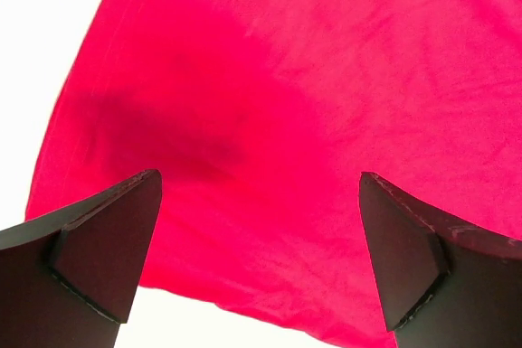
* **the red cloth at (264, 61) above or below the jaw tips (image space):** above
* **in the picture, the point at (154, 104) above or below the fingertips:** above
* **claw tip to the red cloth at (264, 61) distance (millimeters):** 103
